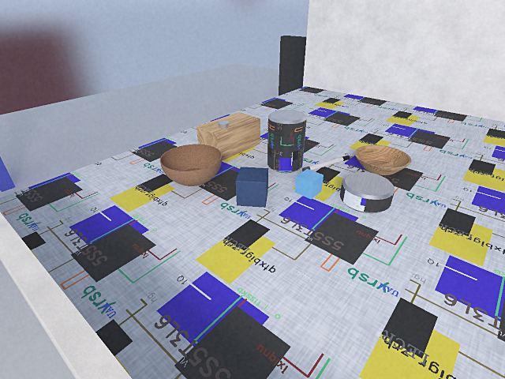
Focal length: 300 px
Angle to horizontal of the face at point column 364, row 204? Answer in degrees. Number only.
90
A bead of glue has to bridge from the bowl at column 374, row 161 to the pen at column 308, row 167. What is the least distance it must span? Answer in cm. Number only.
1.8
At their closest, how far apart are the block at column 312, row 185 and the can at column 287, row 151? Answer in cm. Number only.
4.8
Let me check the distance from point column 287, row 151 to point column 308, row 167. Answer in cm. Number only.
6.2
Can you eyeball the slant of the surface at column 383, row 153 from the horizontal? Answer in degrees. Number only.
51
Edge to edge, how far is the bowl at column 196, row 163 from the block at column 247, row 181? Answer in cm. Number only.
4.8
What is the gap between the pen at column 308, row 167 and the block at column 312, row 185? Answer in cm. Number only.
4.5
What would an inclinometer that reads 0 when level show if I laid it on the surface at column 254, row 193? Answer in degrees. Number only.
90
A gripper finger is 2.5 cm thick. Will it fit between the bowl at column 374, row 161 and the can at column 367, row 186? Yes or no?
Yes.
